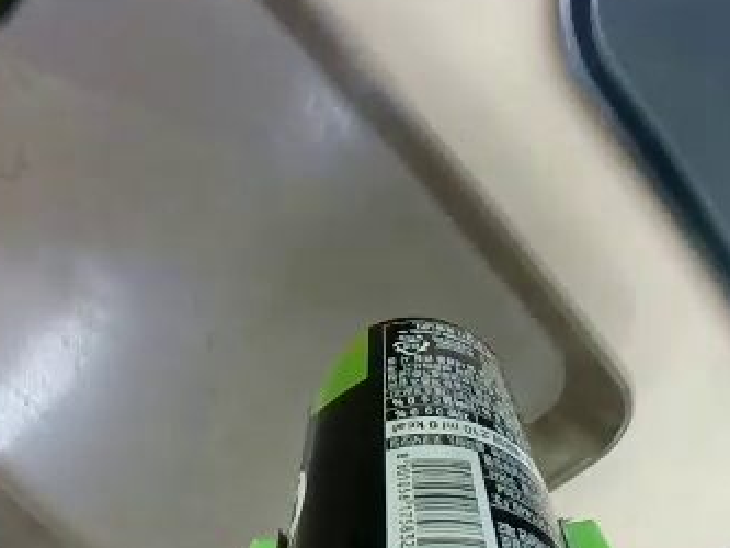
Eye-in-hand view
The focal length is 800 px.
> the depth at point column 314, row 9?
266 mm.
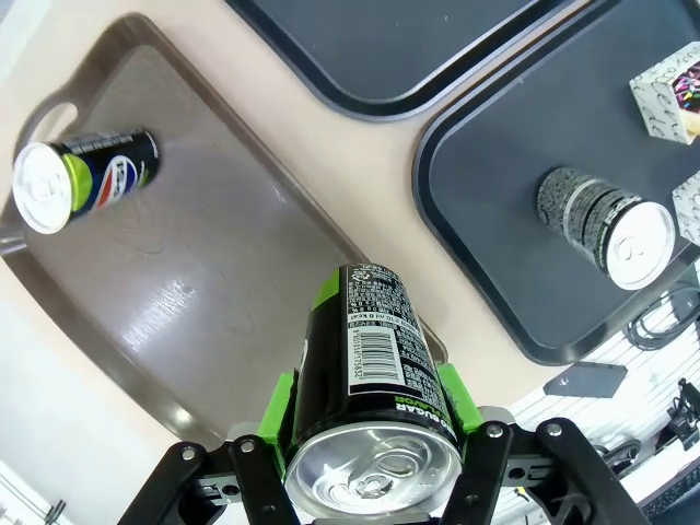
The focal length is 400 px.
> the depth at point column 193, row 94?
260 mm.
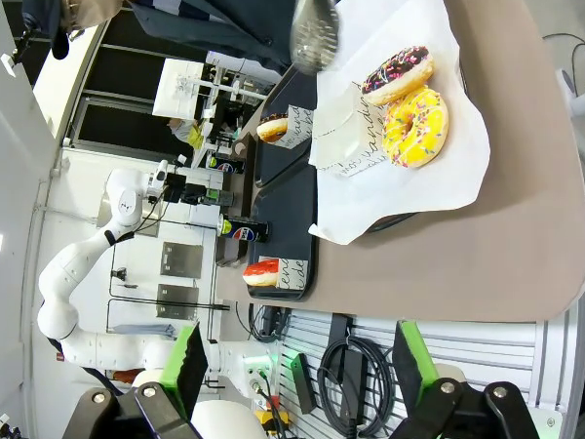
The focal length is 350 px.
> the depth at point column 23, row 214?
2550 mm.
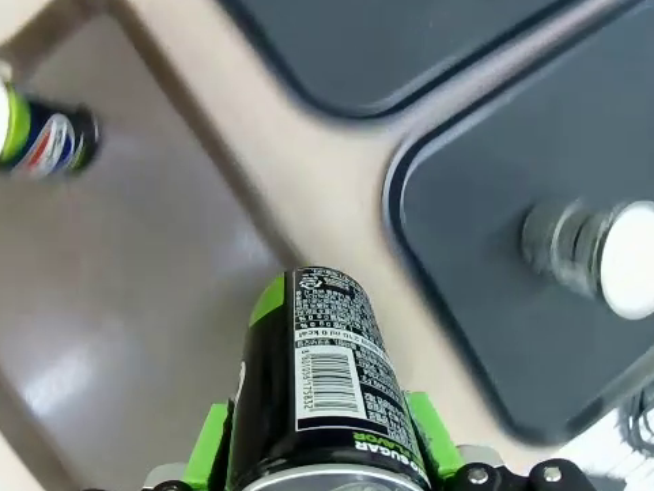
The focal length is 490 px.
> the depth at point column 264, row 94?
312 mm.
